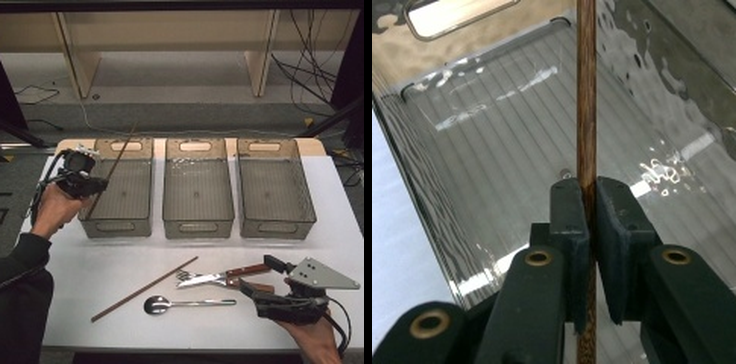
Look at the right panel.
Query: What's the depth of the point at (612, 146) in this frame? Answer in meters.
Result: 0.226 m
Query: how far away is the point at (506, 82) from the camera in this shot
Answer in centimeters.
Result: 25.2 cm
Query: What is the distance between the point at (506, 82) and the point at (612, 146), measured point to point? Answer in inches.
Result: 3.8 in
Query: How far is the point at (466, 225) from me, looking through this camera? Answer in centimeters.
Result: 21.0 cm
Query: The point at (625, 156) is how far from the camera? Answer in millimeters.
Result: 223 mm
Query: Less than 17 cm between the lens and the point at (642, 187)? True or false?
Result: false
